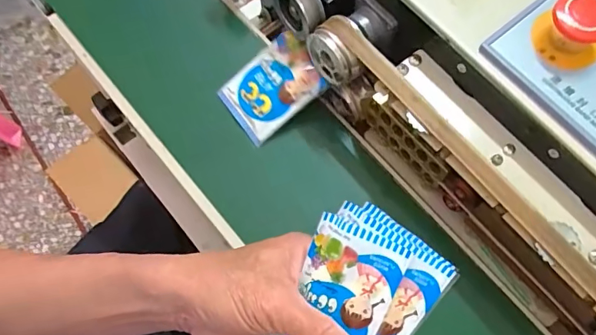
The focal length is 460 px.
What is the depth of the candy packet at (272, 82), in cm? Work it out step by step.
Endpoints: (236, 120), (309, 58)
Actual size: about 8.7 cm
Apparent size = sqrt((309 - 236)^2 + (120 - 58)^2) = 96 px
Distance = focal length * actual size / apparent size = 460 * 8.7 / 96 = 41.7 cm
